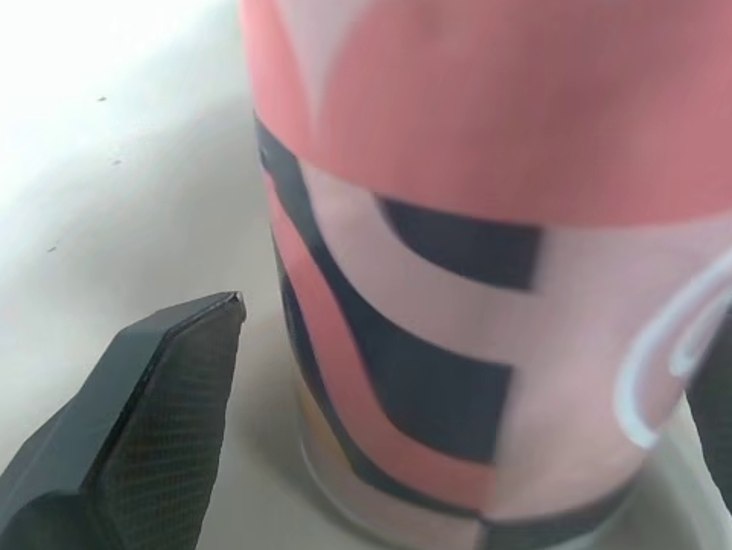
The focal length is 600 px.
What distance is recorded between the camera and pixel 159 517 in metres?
0.067

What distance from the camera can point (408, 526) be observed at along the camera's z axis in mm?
80

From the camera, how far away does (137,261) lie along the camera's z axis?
135 millimetres

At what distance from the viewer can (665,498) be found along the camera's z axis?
90mm

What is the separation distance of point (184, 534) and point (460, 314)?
0.045 meters

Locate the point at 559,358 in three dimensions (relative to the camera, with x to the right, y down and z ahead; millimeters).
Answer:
(19, 8, 57)

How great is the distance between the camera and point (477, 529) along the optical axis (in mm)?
77

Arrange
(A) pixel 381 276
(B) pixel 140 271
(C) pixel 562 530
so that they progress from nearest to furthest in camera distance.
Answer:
1. (A) pixel 381 276
2. (C) pixel 562 530
3. (B) pixel 140 271

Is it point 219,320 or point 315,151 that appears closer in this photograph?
point 315,151

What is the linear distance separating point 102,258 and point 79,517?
8.9 centimetres

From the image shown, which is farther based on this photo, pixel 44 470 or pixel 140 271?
pixel 140 271

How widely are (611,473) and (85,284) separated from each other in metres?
0.109

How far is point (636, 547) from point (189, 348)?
2.76 inches

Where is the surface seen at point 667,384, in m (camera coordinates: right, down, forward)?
(0.036, 0.013, 0.070)

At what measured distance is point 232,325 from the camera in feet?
0.295

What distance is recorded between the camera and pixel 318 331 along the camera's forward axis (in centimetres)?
6.8

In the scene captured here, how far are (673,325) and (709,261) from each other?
1.3 cm

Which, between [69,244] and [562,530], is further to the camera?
[69,244]

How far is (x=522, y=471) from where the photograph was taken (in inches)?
2.66

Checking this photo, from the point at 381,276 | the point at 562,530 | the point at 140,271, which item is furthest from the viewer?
the point at 140,271

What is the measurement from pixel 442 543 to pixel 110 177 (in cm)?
12.5

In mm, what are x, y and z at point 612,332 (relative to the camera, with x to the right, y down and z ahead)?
(24, 6, 56)

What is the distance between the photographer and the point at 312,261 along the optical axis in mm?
62
